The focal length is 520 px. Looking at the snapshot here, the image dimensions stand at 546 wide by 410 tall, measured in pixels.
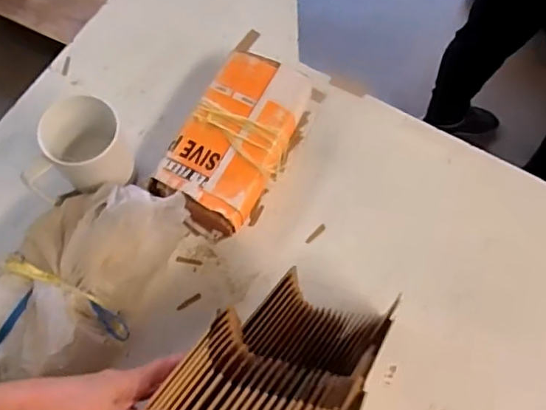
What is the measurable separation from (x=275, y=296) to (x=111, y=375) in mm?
179

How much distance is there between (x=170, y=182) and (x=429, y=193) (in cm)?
32.6

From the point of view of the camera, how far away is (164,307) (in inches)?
24.64

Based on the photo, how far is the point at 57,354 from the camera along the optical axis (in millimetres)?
479

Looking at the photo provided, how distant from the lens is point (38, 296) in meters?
0.512

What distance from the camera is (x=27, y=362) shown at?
1.591ft

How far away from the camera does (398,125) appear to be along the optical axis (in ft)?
2.368

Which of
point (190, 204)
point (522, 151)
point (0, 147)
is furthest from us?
point (522, 151)

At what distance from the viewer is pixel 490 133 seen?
158.3 cm

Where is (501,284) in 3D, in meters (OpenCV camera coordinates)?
(0.276, 0.096, 0.633)

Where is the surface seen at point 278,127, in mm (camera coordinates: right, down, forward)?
(7, -98, 664)

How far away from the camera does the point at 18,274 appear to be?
0.560 m

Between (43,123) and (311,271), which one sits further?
(311,271)

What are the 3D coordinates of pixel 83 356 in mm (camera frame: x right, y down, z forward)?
(-194, 154, 531)

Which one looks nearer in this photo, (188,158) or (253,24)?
(188,158)

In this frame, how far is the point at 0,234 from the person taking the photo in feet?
2.186

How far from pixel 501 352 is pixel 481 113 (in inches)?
43.05

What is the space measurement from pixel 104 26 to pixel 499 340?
68.2 centimetres

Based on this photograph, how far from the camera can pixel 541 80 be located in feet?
4.654

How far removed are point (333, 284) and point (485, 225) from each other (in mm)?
201

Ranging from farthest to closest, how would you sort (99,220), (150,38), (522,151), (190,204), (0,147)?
(522,151) → (150,38) → (0,147) → (190,204) → (99,220)

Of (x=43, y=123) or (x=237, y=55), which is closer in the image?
(x=43, y=123)

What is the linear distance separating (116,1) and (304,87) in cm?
32.3
